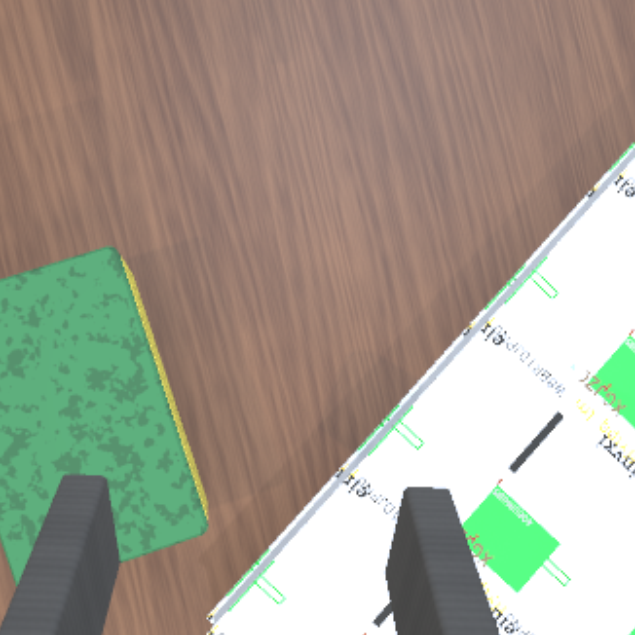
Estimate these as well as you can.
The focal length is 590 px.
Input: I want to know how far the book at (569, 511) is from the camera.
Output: 8.8 in.
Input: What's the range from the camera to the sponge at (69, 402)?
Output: 6.7 in.
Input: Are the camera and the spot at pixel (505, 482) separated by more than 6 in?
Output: Yes.
